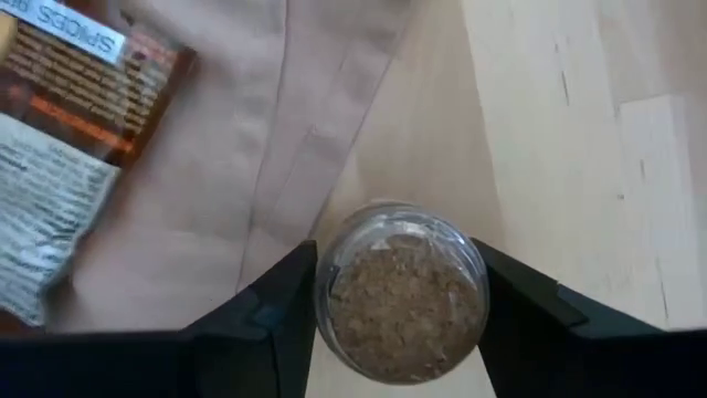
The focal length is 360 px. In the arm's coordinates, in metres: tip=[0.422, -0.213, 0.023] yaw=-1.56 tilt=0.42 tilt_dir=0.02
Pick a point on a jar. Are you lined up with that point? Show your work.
Jar: pixel (400, 290)
Spot straight below the gripper: (388, 259)
Error right in the picture ≈ -0.001 m
Error up in the picture ≈ -0.002 m
Picture right, in the arm's axes = (cos(yaw), sin(yaw)) = (cos(-1.56), sin(-1.56)) = (0.011, -1.000)
Picture up, in the arm's axes = (-sin(yaw), cos(yaw)) = (1.000, 0.011)
Move = error right × picture right + error up × picture up = -0.001 × (0.011, -1.000) + (-0.002) × (1.000, 0.011) = (-0.002, 0.001) m
Goal = tip + move = (0.422, -0.213) + (-0.002, 0.001) = (0.420, -0.212) m
Distance to move = √((-0.002)² + 0.001²) = 0.002 m
Lined up (within 0.02 m)? 0.002 < 0.02, so yes
